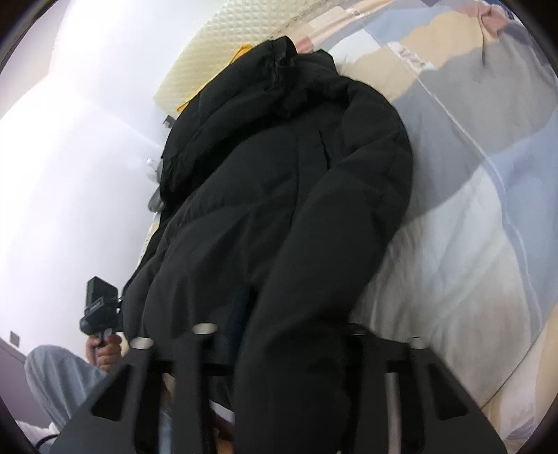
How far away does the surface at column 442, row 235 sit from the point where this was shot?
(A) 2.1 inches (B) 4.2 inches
(B) 4.2 inches

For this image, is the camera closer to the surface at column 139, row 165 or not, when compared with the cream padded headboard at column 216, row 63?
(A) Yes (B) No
(B) No

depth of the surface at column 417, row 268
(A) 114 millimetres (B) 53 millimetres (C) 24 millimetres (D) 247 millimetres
(A) 114 millimetres

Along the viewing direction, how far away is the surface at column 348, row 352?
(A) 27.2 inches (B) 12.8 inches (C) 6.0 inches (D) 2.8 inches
(D) 2.8 inches

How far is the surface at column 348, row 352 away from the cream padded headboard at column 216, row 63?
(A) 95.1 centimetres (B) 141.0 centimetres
(B) 141.0 centimetres

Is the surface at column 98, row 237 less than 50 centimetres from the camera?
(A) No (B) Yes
(A) No

